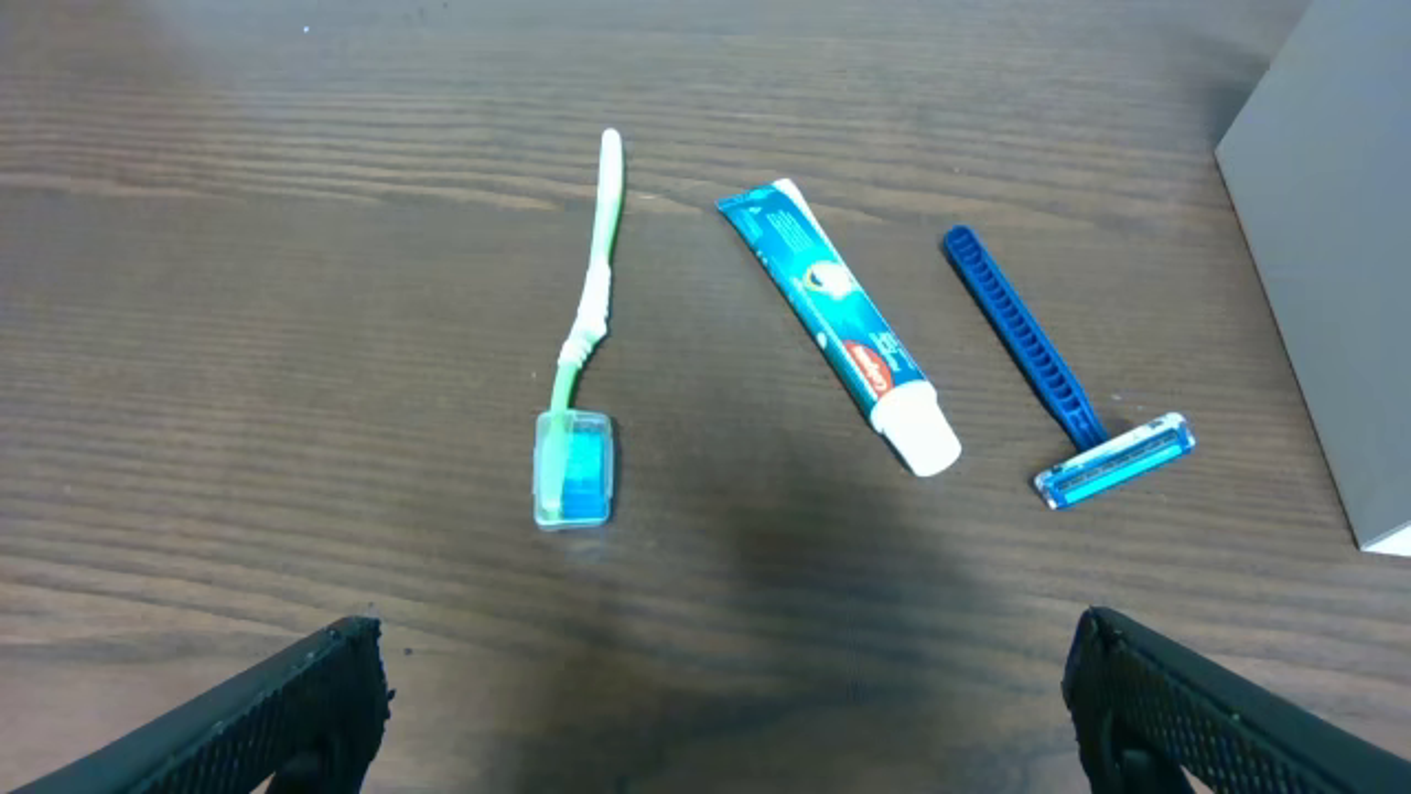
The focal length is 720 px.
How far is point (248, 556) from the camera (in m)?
0.215
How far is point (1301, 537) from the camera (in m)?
0.211
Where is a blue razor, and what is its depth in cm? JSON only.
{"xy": [1118, 459], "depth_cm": 21.4}
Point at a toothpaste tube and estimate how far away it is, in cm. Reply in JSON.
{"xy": [772, 217], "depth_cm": 26.9}
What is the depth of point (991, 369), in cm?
24.8
